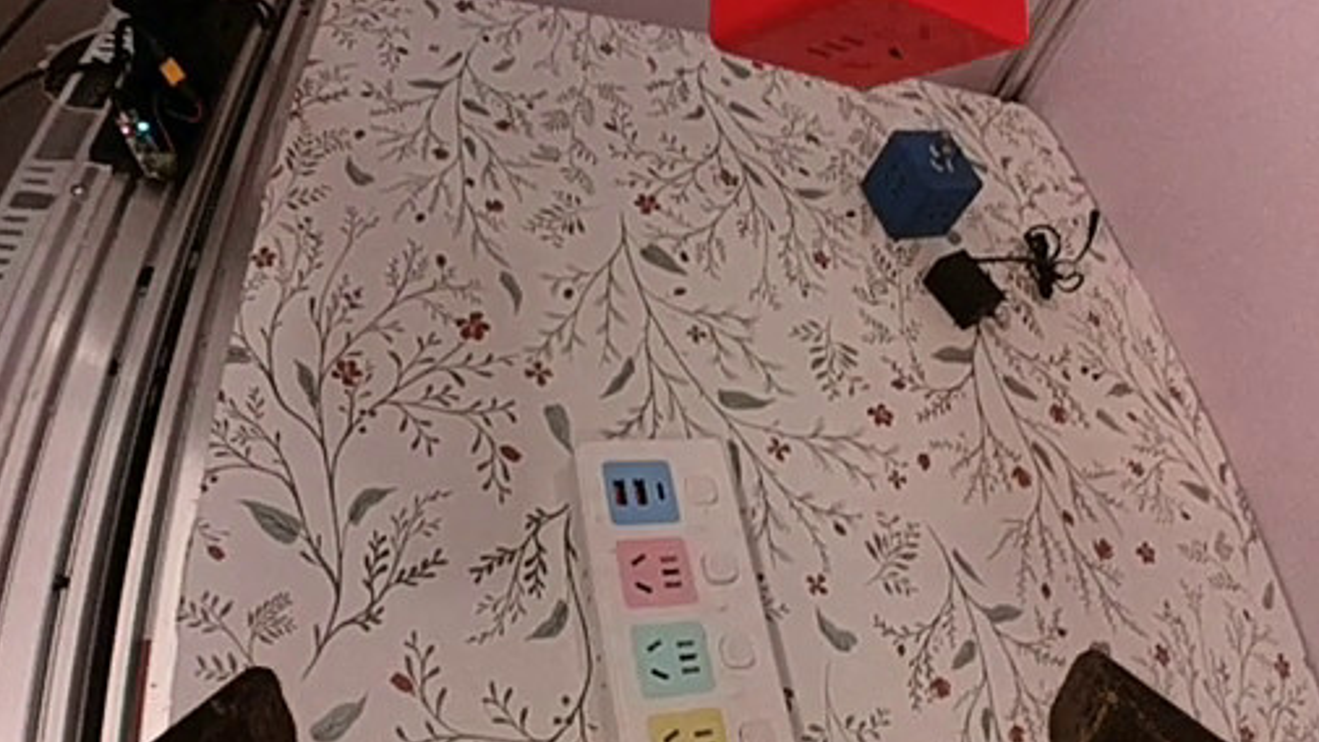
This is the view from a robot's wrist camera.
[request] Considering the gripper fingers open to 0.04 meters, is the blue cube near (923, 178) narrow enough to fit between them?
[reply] no
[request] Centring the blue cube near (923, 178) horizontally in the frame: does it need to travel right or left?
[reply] left
